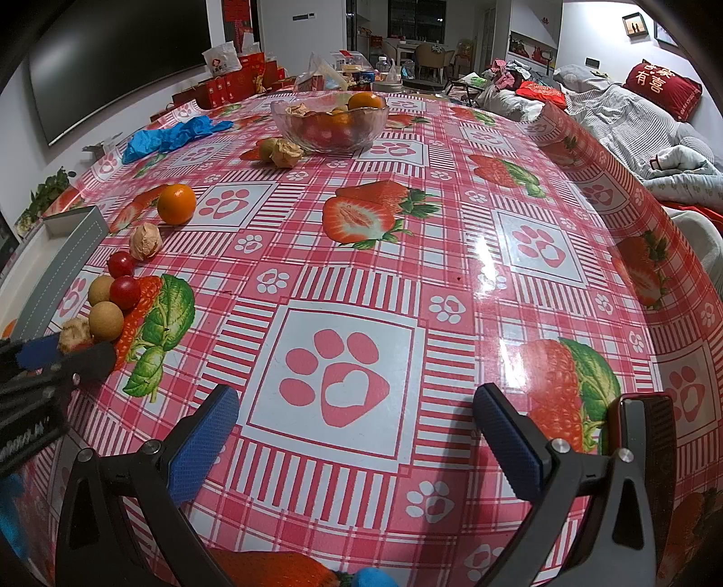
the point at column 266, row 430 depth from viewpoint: 105 millimeters.
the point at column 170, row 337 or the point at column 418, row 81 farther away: The point at column 418, row 81.
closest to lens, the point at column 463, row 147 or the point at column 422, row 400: The point at column 422, row 400.
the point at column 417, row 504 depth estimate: 87 millimeters.
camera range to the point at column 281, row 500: 88 millimeters.
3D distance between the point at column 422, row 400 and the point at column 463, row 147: 306 millimeters.
